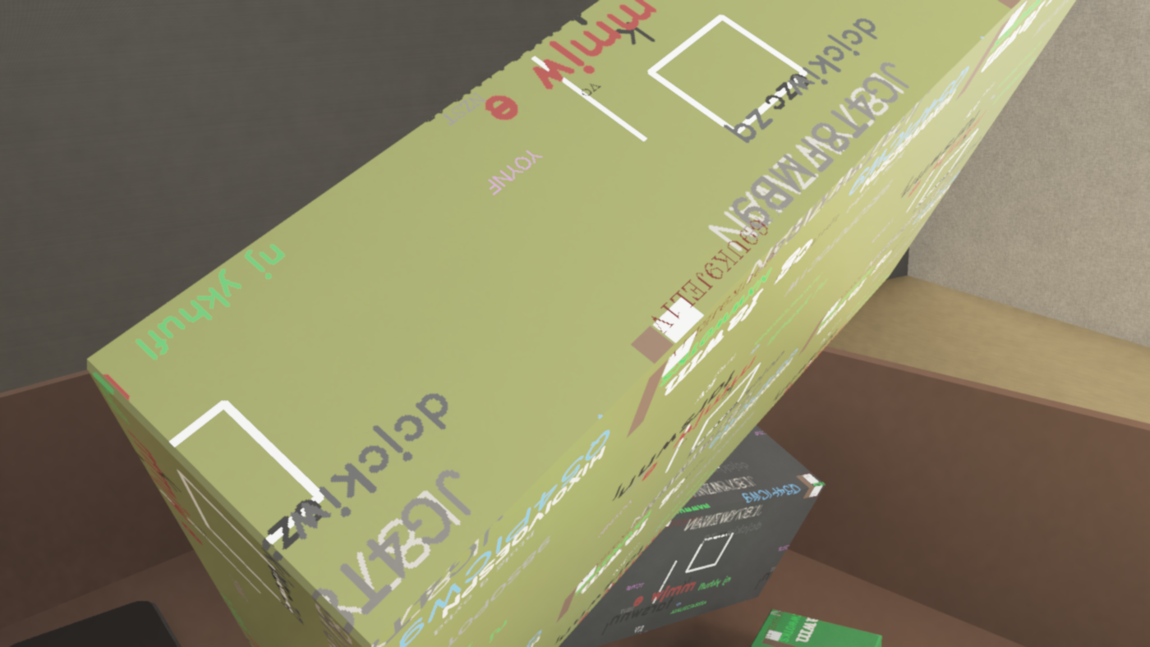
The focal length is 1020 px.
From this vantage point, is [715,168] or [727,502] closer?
[715,168]

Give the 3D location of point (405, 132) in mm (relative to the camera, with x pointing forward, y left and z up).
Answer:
(2689, 449, 505)

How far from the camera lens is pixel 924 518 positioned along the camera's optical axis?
0.479m

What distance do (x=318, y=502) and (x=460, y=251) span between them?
0.043 meters

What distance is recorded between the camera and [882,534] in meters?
0.499

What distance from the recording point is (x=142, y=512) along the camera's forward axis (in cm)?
54.7

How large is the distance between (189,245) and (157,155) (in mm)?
229

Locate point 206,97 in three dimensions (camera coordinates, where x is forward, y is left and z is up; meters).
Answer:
(2.446, 0.886, 0.544)

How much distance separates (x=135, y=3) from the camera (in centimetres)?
232.6

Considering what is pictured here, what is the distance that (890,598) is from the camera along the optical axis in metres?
0.498

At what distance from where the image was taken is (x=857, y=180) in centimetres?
18.3

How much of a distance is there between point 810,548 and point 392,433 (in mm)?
438

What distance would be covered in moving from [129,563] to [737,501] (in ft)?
1.117

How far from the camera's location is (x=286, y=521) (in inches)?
5.01

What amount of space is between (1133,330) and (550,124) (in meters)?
3.166

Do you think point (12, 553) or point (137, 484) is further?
point (137, 484)

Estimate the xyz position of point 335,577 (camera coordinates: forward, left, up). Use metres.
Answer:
(0.124, 0.029, -0.031)

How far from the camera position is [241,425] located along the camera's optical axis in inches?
5.25

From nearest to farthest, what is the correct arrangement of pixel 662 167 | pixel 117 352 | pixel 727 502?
pixel 117 352
pixel 662 167
pixel 727 502

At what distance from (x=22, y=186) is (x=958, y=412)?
7.797ft

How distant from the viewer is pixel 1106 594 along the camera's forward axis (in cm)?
42.5

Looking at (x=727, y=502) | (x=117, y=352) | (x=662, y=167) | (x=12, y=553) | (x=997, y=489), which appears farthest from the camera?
(x=12, y=553)

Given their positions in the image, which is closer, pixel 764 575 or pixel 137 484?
pixel 764 575
